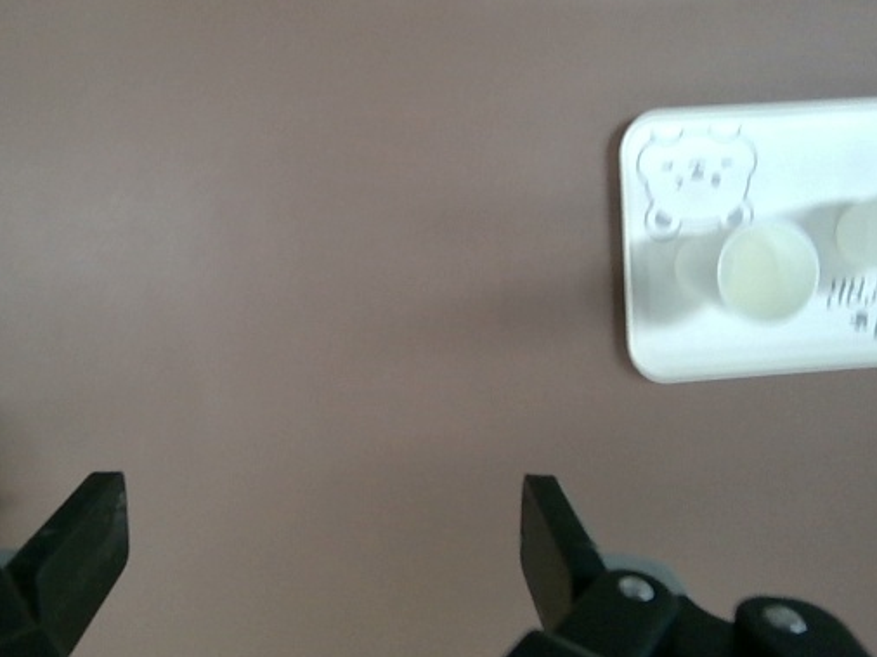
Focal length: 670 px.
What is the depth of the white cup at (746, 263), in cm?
51.9
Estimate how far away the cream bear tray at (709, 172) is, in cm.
56.6
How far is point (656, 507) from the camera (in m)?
0.572
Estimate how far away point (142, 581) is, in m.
0.558
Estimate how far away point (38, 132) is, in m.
0.540
